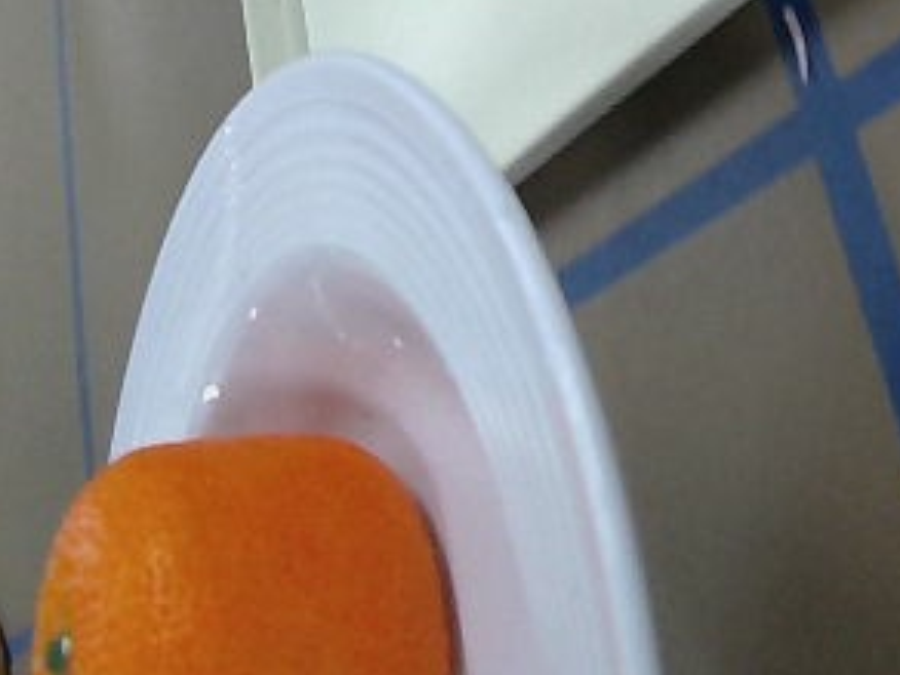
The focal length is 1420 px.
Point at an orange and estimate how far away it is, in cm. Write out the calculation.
Location: (241, 630)
Edge pixels: (35, 654), (454, 654)
Span in pixels = 454 − 35 = 419 px
True span ≈ 5.7 cm
Depth = focal length × true span / span in pixels = 1420 × 5.7 / 419 = 19.3 cm
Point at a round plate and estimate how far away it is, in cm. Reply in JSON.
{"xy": [349, 288], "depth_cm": 21.3}
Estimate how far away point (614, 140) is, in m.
0.317
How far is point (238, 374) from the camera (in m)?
0.247
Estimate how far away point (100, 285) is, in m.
0.600
